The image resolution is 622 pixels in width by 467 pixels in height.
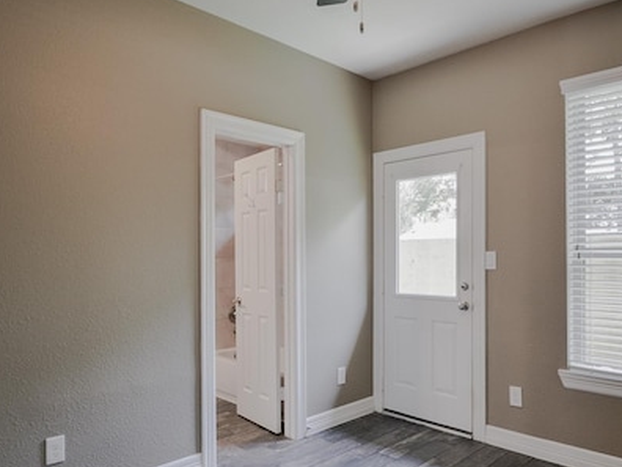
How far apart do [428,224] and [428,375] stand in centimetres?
115

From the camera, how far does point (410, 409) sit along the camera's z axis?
3.62 m

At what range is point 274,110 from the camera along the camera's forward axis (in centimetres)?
337

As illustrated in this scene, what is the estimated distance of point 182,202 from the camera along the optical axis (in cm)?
289

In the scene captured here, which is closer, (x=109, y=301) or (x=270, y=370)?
(x=109, y=301)

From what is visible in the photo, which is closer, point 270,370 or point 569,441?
point 569,441

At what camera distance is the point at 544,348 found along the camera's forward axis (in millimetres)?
2878

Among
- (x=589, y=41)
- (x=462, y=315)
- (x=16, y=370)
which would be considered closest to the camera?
(x=16, y=370)

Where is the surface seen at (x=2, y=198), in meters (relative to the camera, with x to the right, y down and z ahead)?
(-1.40, -0.15, 2.35)

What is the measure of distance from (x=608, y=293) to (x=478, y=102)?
5.04ft

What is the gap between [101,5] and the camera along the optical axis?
2.67 metres

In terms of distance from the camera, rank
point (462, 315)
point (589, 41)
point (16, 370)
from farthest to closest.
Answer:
point (462, 315) → point (589, 41) → point (16, 370)

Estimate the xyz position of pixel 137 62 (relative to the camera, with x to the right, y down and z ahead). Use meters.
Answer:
(-0.93, -0.92, 2.77)

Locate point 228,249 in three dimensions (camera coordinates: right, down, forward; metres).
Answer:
(-0.85, 0.18, 5.15)

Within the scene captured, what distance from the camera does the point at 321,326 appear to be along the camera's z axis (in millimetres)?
3571

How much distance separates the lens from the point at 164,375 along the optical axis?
2767mm

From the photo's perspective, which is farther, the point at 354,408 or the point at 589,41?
the point at 354,408

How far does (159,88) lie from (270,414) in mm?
2308

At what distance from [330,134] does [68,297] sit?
2121 millimetres

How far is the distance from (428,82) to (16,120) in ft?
8.68

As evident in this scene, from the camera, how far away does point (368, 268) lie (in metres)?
3.93

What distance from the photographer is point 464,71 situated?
341cm

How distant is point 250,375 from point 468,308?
69.8 inches
